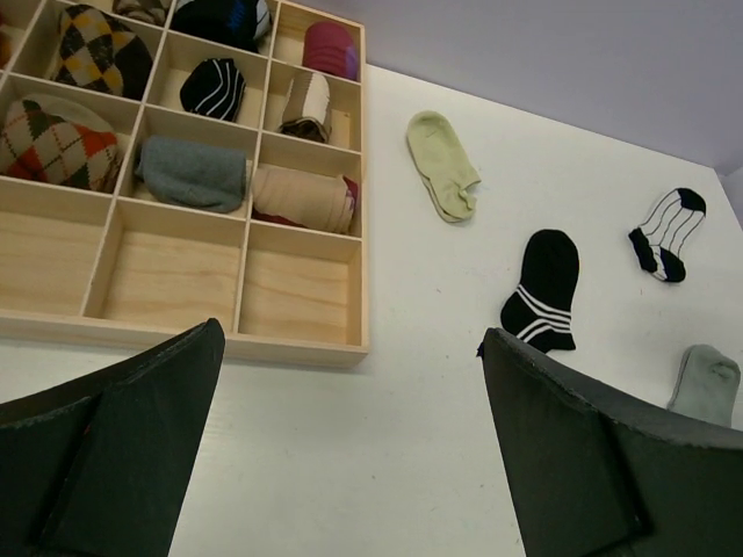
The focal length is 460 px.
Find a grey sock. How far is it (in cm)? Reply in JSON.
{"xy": [184, 173], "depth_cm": 42.1}
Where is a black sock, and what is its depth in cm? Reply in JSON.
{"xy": [535, 313], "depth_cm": 53.2}
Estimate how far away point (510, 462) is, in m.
0.122
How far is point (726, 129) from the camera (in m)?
0.750
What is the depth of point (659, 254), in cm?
64.9
